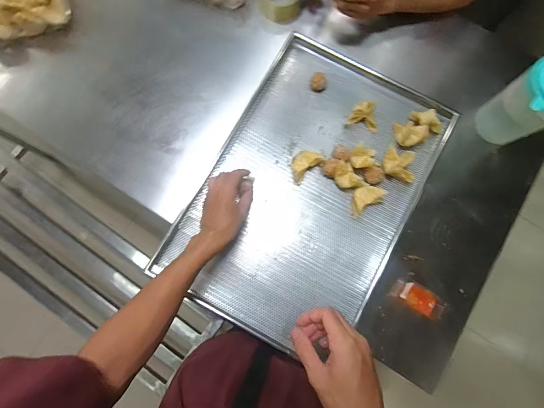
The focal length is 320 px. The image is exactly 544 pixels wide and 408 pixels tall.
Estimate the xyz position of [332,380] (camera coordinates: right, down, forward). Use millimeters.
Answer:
(70, 206, 373)

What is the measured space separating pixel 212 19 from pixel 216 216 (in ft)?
1.756

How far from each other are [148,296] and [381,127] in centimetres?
57.6

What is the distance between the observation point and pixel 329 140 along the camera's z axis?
71.7cm

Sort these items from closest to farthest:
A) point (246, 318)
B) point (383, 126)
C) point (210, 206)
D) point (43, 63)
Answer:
point (210, 206), point (246, 318), point (383, 126), point (43, 63)

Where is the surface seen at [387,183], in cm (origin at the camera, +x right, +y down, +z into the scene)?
(25.3, -4.5, 70.1)

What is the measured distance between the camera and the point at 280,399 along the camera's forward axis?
0.443 metres

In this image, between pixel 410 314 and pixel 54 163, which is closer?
pixel 410 314

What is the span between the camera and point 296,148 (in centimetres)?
71.1

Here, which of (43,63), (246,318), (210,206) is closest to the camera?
(210,206)

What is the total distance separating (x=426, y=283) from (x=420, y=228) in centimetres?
11.8

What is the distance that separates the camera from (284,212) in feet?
2.268

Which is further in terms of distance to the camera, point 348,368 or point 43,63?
point 43,63

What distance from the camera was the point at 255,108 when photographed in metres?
0.713

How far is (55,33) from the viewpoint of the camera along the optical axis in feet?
2.529

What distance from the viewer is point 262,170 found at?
27.47 inches

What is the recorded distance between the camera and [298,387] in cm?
48.3

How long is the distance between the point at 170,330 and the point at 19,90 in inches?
27.69

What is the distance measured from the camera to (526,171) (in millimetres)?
653

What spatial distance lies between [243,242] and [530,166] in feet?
2.003

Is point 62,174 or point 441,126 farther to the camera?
point 62,174

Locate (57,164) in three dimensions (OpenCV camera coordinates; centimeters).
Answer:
(-105.4, -19.2, 156.6)

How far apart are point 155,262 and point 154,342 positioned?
0.202 metres
